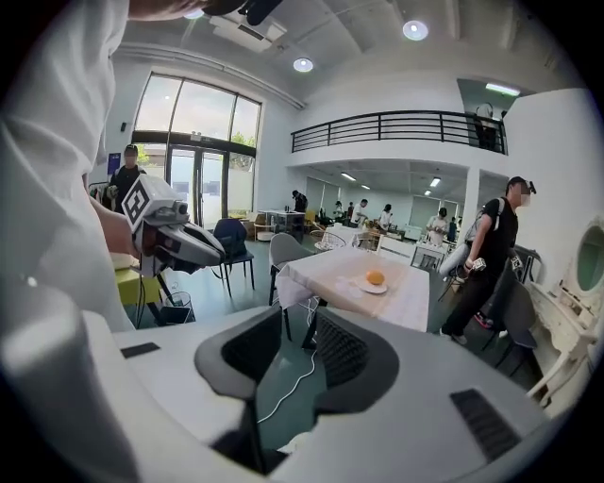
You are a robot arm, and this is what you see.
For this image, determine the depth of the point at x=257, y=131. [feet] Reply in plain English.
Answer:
The camera is separated from the point at x=257, y=131 by 13.2 ft.
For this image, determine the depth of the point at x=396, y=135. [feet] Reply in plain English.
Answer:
The camera is separated from the point at x=396, y=135 by 8.7 ft.
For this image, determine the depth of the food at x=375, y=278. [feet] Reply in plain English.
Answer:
The camera is separated from the food at x=375, y=278 by 2.0 ft.
